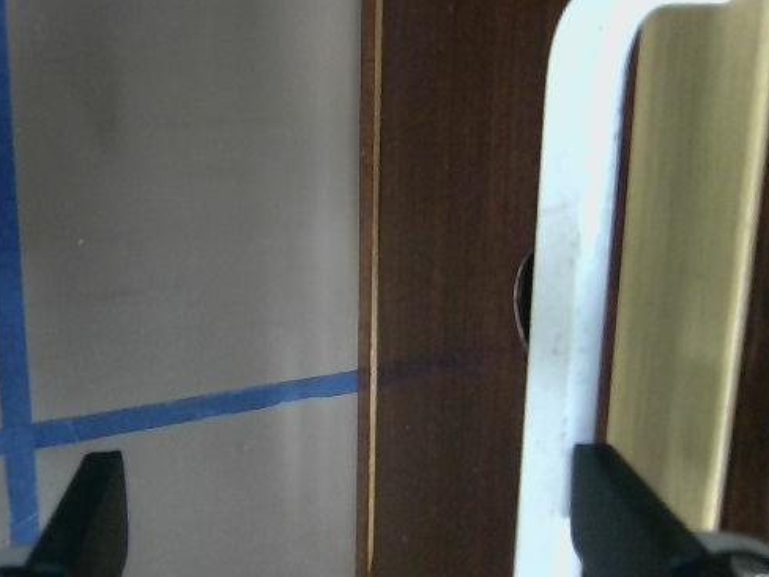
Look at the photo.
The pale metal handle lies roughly 10.5 centimetres from the fingertips.
